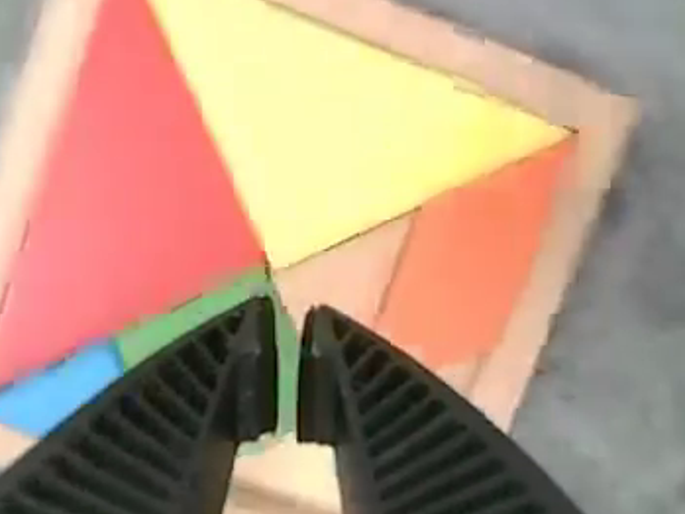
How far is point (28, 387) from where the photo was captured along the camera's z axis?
0.624 feet

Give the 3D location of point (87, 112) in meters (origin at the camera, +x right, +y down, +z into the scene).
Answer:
(-0.052, -0.029, 0.179)

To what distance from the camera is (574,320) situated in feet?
0.665

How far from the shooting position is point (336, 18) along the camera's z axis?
17.8 cm

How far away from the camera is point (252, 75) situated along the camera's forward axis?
0.179m

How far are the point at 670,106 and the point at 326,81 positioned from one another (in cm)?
7.7

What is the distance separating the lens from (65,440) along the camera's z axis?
100mm

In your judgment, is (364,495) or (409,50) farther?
(409,50)

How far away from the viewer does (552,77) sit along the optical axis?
183mm

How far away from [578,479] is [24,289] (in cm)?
13.1

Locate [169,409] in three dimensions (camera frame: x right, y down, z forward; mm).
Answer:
(-21, 18, 110)

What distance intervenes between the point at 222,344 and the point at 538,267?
3.51 inches

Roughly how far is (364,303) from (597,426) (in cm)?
6.5

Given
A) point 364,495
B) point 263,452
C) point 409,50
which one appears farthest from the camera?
point 263,452

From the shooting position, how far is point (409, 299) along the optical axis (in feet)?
0.622

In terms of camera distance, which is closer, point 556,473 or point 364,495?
point 364,495

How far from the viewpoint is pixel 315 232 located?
185 mm

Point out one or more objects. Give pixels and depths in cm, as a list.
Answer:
- tray (18,130): 18.0 cm
